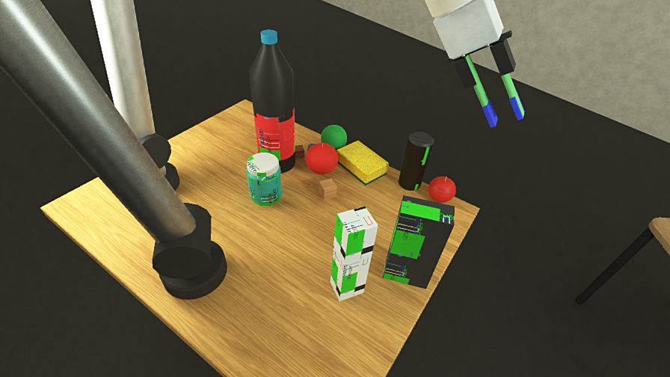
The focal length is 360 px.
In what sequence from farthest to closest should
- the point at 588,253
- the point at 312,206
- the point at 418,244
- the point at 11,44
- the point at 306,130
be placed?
1. the point at 588,253
2. the point at 306,130
3. the point at 312,206
4. the point at 418,244
5. the point at 11,44

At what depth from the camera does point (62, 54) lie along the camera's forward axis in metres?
0.346

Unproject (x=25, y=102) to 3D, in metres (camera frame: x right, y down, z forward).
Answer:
(-1.847, -0.510, 2.136)

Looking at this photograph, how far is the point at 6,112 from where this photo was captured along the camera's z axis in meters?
2.053

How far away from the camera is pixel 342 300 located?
24.42 inches

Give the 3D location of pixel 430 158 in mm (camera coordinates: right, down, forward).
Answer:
(525, -163, 1974)

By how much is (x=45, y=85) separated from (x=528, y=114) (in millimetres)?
2601

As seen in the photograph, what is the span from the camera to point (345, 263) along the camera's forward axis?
542mm

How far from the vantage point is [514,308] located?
1342mm

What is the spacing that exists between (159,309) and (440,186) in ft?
1.922

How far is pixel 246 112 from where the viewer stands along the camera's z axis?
103.3cm

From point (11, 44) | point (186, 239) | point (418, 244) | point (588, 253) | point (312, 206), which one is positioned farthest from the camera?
point (588, 253)

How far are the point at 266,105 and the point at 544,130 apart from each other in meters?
2.124

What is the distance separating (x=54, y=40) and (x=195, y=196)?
0.471 m

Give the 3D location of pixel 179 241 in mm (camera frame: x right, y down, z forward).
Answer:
(-229, 79, 527)

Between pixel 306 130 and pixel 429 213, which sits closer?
pixel 429 213

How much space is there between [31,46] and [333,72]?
96.93 inches

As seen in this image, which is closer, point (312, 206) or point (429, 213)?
point (429, 213)

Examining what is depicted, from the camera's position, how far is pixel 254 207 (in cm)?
76.7

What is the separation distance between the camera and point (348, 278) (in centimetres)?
57.8

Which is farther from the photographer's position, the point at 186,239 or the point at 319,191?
the point at 319,191

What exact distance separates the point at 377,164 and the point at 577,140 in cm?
195.6

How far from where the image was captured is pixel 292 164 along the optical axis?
2.825 feet
